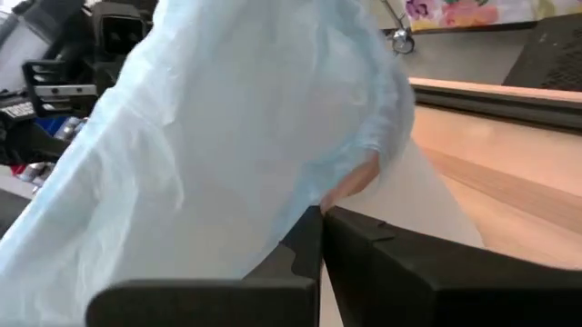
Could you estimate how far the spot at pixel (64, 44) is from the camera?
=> 33.7 centimetres
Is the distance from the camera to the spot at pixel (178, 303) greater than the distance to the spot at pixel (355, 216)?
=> no
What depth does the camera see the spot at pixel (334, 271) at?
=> 8.5 centimetres
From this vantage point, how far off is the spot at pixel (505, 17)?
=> 114.5 centimetres
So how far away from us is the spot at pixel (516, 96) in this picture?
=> 29.2 centimetres
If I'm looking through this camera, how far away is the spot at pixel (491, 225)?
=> 26.4 centimetres
